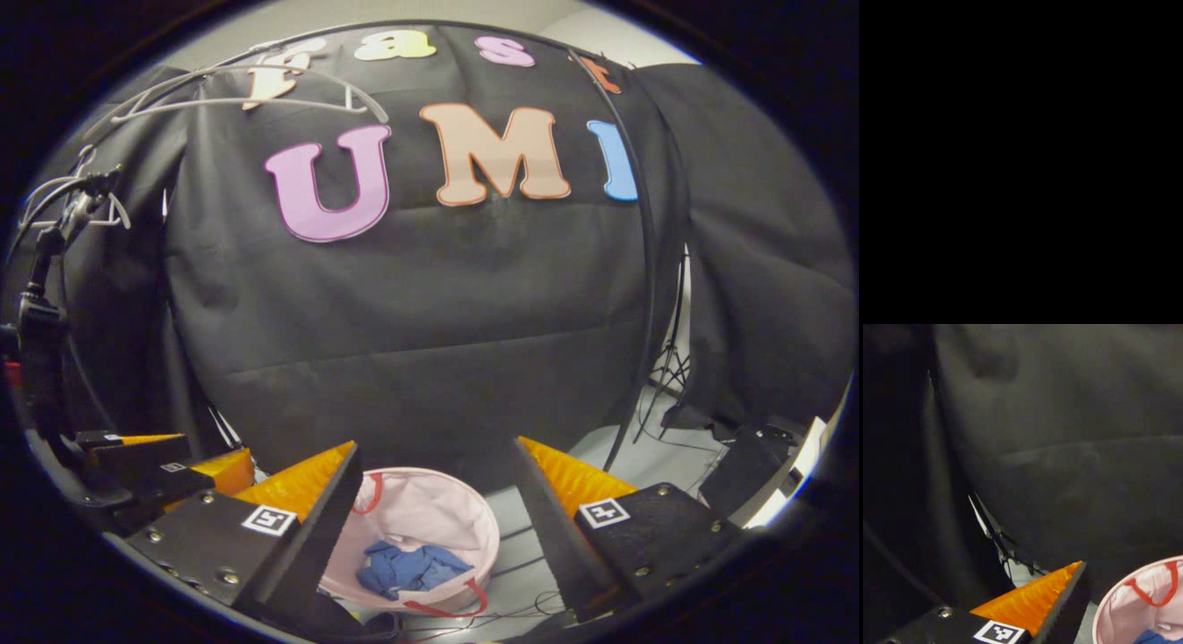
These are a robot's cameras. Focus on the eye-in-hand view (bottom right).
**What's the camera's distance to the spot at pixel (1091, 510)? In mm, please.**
approx. 631 mm

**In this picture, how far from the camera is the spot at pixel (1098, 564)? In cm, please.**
approx. 73.0 cm

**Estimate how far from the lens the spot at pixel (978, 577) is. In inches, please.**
approx. 24.7 in

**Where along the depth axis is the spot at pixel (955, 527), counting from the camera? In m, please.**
approx. 0.613 m

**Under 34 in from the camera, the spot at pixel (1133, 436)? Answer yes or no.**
yes

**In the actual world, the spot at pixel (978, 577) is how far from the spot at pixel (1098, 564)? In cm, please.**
approx. 33.5 cm

